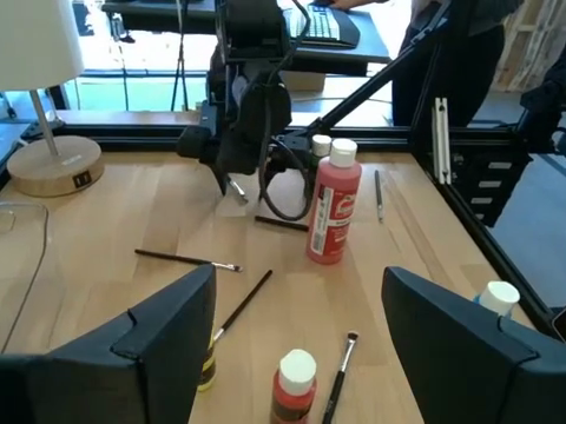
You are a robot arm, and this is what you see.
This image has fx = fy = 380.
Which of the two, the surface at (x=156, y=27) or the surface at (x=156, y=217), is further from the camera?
surface at (x=156, y=27)
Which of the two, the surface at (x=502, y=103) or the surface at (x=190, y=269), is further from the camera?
surface at (x=502, y=103)
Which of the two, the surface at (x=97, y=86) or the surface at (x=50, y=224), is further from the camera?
surface at (x=97, y=86)
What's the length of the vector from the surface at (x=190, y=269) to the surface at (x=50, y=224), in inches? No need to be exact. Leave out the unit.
9
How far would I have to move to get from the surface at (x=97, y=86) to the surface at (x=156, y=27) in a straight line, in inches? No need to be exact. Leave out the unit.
76
